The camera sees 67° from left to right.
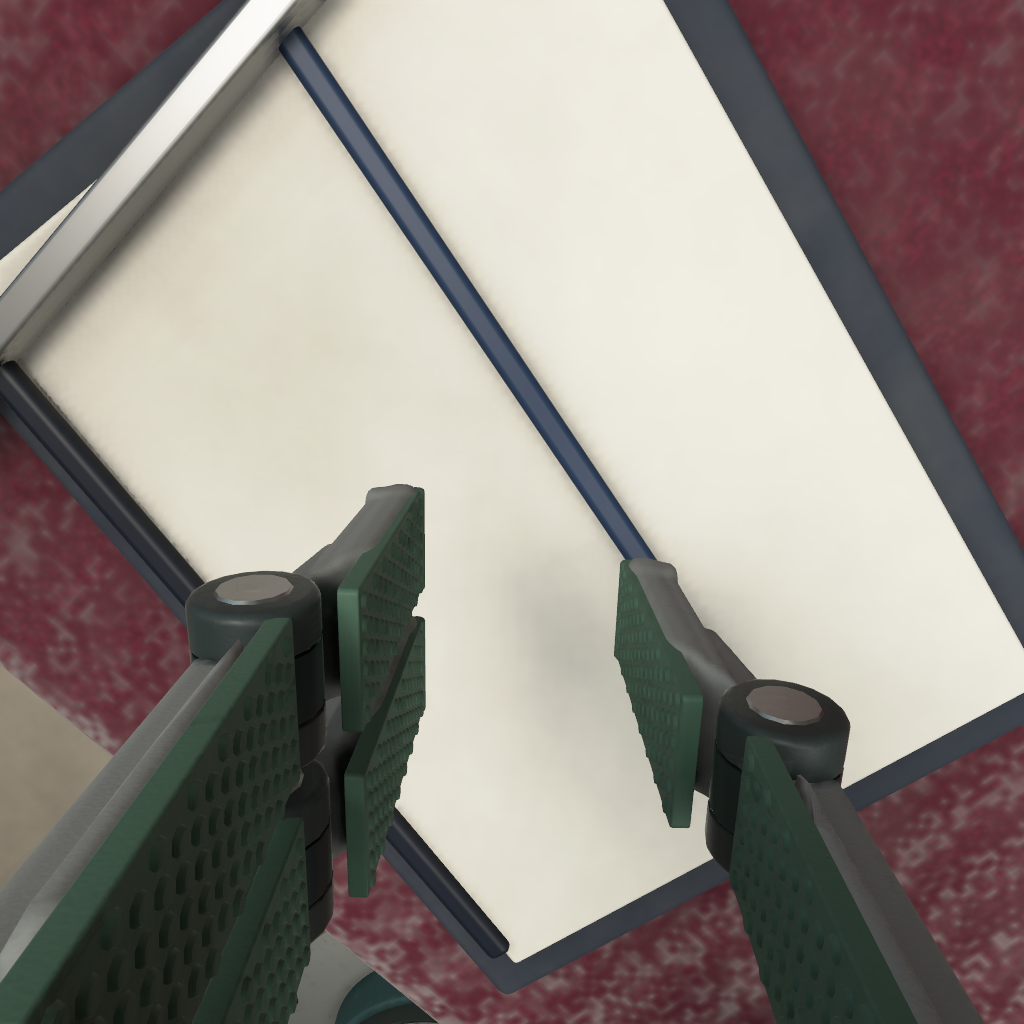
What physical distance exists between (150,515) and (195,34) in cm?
16.9

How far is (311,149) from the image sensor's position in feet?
0.857

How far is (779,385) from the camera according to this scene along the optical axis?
280 mm

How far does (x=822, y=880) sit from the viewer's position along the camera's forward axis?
0.088m

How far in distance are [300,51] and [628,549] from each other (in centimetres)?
20.2

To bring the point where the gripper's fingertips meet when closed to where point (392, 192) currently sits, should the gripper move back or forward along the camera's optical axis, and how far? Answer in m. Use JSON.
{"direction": "forward", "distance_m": 0.086}

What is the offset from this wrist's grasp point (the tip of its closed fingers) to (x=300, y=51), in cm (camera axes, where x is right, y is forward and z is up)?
(-7.0, 7.5, 17.8)

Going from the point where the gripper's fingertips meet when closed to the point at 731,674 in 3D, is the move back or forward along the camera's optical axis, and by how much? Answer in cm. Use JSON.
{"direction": "back", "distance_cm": 3.7}

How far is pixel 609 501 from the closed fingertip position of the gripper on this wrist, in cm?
12.2

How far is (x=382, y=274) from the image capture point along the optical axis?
27.2 centimetres

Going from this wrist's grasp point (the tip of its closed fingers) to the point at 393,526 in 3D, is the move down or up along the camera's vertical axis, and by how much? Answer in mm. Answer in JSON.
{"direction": "up", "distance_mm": 27}

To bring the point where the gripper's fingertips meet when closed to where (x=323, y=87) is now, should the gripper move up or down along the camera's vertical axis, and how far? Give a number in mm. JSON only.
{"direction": "up", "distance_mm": 168}

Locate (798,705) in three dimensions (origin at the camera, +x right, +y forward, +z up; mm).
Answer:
(45, 122, -31)

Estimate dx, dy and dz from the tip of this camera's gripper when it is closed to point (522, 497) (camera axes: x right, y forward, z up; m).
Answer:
(0.002, 0.120, 0.035)

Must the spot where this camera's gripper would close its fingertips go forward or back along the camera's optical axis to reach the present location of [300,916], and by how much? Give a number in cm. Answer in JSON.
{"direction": "back", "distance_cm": 5.5}

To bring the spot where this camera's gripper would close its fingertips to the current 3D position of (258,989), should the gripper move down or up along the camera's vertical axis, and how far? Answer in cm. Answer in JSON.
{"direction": "down", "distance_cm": 3.2}

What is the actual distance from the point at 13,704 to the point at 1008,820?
1.316 m

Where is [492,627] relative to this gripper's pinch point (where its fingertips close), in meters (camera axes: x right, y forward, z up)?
(-0.010, 0.135, -0.016)

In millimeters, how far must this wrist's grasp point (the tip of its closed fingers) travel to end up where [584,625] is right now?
138

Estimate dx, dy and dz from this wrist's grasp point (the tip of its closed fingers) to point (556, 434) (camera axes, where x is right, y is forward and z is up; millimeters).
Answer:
(14, 106, 58)
